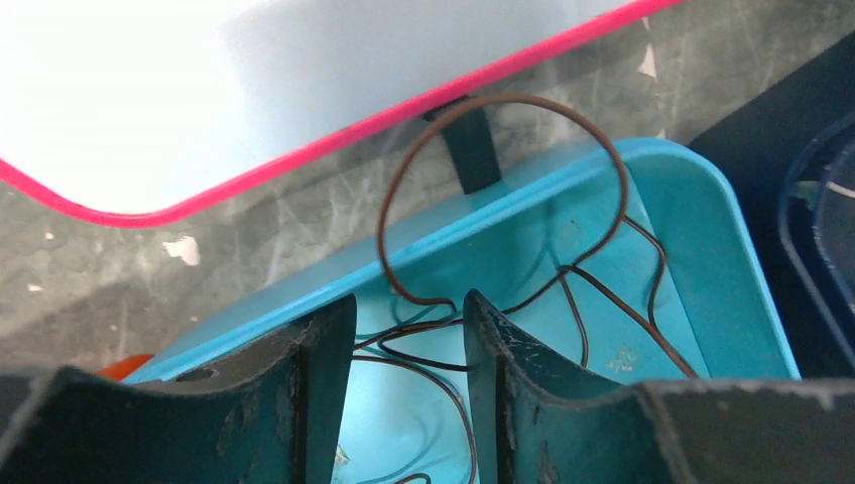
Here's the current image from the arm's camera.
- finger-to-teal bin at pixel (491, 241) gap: 0.04 m
